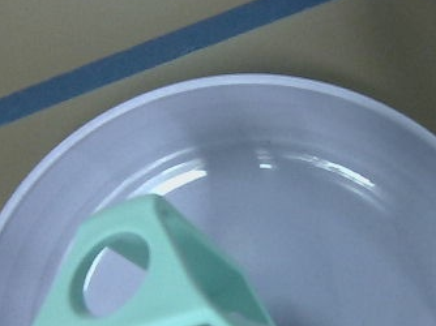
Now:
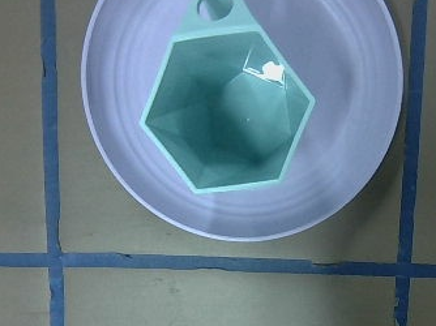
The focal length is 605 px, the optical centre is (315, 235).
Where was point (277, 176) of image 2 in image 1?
out of view
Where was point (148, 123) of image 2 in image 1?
out of view
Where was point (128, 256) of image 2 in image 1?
out of view
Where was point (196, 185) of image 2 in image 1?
out of view
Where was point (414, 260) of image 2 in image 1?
out of view
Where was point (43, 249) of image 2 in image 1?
out of view
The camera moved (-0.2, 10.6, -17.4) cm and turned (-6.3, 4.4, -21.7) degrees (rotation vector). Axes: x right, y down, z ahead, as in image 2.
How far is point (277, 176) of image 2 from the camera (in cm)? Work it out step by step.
Same point in image 1: out of view, so can't triangulate
Estimated depth ≈ 31.1 cm
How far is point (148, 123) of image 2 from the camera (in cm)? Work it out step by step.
Same point in image 1: out of view, so can't triangulate
Estimated depth ≈ 30.8 cm
